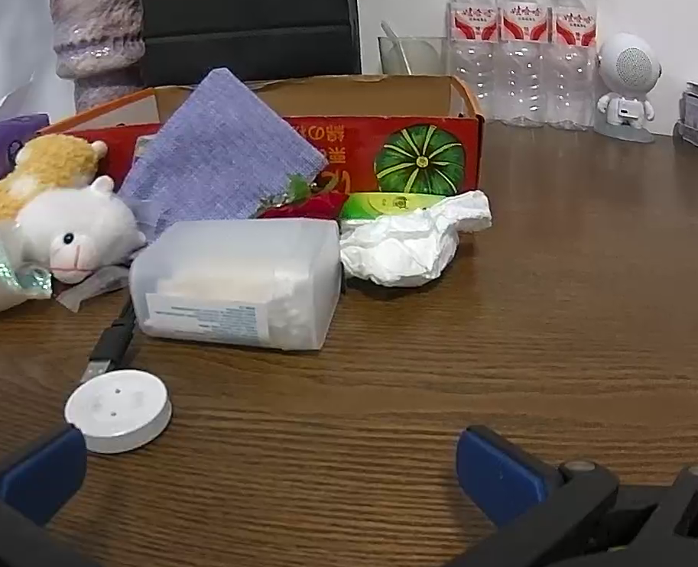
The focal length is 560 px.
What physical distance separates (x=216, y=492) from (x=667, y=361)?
201 millimetres

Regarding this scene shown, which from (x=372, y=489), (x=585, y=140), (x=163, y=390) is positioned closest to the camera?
(x=372, y=489)

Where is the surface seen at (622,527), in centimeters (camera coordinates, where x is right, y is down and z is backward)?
(4.7, 4.0, -8.1)

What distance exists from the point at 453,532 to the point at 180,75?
0.628m

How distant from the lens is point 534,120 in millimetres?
692

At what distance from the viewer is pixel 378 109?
568mm

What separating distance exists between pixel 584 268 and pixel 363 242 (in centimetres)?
13.6

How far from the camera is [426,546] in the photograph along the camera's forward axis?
155 millimetres

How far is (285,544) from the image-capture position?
0.156 meters

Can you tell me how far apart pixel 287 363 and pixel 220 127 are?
0.184 m

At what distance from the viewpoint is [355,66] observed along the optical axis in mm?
615

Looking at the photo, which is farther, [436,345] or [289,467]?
[436,345]

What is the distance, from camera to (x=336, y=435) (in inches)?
7.88

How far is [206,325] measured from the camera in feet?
0.784

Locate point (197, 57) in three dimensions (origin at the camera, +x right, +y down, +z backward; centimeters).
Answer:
(-17.5, -27.3, -62.9)

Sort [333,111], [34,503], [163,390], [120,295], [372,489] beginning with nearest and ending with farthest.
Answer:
[34,503] → [372,489] → [163,390] → [120,295] → [333,111]

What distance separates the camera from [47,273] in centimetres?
28.6

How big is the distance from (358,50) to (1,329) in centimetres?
50.5

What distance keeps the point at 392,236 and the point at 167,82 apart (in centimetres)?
48.6

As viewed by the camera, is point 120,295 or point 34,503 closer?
point 34,503

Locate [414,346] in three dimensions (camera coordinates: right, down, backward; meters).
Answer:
(0.029, 0.028, -0.250)

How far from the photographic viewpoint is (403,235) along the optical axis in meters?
0.287

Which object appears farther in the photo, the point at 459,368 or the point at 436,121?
the point at 436,121
